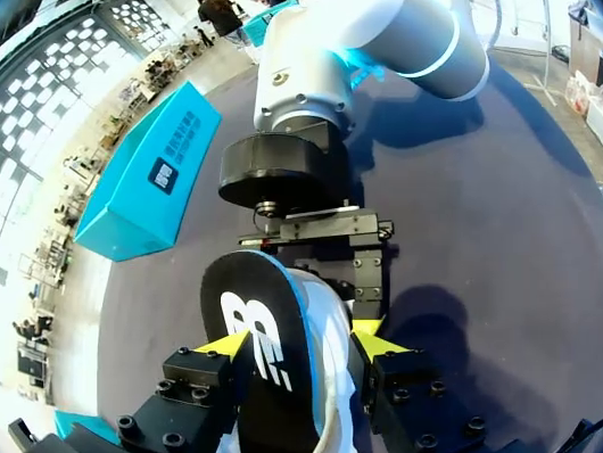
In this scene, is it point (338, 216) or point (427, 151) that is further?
point (427, 151)

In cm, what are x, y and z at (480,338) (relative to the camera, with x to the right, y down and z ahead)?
(14.7, 8.9, 14.1)

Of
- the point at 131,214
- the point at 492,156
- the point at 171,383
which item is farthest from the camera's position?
the point at 131,214

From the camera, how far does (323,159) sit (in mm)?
144

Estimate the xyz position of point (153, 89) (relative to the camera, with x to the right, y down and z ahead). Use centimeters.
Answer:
(-497.3, -470.8, 600.5)

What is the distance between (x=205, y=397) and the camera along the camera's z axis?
5.9 cm

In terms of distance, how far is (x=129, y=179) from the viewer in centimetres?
30.3

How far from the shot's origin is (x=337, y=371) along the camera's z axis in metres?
0.109

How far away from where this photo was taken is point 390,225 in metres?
0.157

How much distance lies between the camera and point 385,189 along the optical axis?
9.79 inches

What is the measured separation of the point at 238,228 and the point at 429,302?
0.249 meters

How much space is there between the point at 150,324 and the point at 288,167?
1.191ft

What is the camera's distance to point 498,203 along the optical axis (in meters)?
0.182

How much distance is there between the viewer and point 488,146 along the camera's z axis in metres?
0.212

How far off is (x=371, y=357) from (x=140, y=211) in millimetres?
377

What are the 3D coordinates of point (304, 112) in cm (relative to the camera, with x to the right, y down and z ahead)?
(0.2, -9.3, 18.0)

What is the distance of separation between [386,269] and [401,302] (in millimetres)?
34

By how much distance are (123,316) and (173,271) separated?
0.635ft

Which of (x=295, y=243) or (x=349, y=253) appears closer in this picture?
(x=295, y=243)

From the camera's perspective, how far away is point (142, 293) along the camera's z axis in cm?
36.4

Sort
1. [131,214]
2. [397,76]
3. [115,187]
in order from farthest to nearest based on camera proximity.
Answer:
[115,187] > [397,76] > [131,214]

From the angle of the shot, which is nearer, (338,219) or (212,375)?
(212,375)

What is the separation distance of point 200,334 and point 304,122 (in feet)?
0.877
